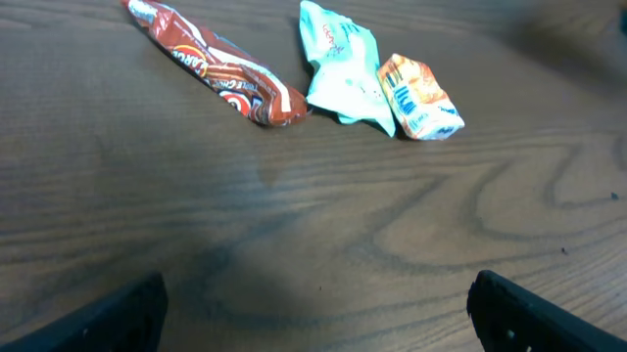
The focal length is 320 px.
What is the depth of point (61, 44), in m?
0.22
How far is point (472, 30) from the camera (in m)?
0.41
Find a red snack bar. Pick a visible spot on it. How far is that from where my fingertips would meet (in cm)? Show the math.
Where the fingertips would meet: at (312, 289), depth ≈ 9.5 cm
Red snack bar: at (268, 102), depth ≈ 21.8 cm
Forward = object depth - fingertip depth = 21.8 - 9.5 = 12.3 cm
Right of the fingertips ≈ -3.1 cm
Down from the fingertips ≈ -8.5 cm
Distance = √(forward² + right² + down²) = √(12.3² + (-3.1)² + (-8.5)²) = 15.3 cm
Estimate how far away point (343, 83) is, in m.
0.25
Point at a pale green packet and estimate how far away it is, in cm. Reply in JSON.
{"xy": [338, 42], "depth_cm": 26.8}
